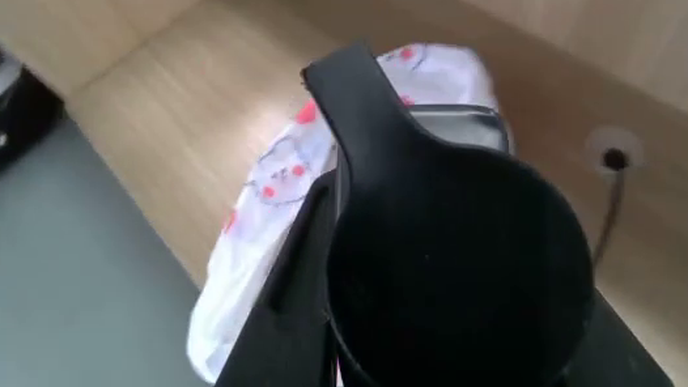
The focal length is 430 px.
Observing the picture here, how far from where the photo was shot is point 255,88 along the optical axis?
1.865 ft

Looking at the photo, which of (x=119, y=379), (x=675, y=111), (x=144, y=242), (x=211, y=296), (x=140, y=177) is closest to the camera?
(x=211, y=296)

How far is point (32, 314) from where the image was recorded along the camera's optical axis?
128.2cm

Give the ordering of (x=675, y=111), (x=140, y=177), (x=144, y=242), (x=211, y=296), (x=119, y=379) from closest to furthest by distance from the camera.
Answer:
(x=211, y=296), (x=675, y=111), (x=140, y=177), (x=119, y=379), (x=144, y=242)

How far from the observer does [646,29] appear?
391 millimetres

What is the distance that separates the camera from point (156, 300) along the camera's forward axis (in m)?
1.225

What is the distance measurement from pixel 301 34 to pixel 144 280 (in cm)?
95.9

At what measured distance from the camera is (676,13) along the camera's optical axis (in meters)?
0.362

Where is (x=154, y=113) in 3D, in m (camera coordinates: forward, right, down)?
(0.586, -0.248, -0.106)

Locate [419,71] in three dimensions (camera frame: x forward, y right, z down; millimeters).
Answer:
(421, 75, -121)

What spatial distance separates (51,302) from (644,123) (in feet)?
4.913

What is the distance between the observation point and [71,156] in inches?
62.54

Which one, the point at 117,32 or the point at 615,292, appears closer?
the point at 615,292

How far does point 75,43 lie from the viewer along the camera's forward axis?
591 millimetres

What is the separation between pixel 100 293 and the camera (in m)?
1.269

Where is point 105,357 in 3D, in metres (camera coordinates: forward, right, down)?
(1.168, -0.632, 0.438)

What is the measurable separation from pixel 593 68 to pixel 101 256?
1374 millimetres

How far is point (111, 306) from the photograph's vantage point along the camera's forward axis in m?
1.241

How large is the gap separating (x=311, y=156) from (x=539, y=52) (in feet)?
0.991

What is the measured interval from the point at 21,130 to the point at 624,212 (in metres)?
1.888

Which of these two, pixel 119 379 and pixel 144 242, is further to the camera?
pixel 144 242

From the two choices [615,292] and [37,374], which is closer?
[615,292]

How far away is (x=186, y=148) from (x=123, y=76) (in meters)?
0.190
